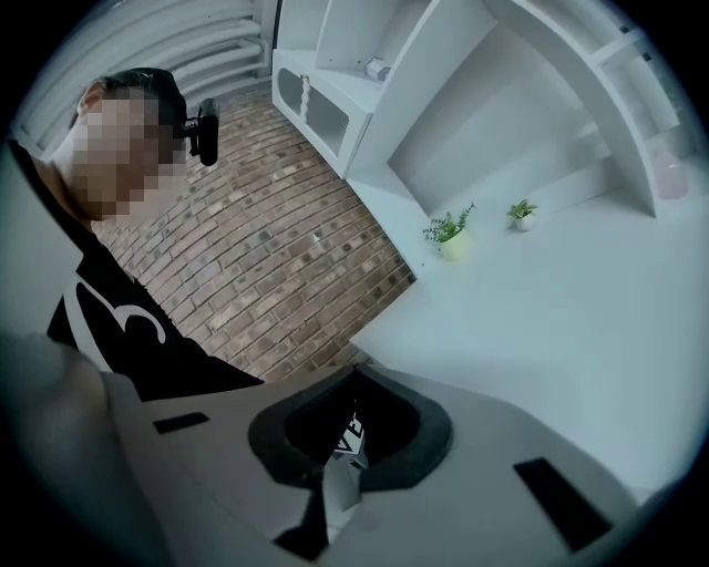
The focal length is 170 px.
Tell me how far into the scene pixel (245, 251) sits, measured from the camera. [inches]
Pixel (245, 251) sits about 22.8 in away.
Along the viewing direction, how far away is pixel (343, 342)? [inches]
Somewhere near 25.7 in.
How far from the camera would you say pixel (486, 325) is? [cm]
Looks like 22.1 cm.
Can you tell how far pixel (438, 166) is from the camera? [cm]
Roughly 56.4 cm from the viewpoint.
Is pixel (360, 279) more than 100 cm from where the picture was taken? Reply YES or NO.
NO
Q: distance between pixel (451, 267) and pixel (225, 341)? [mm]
Roughly 852 mm.
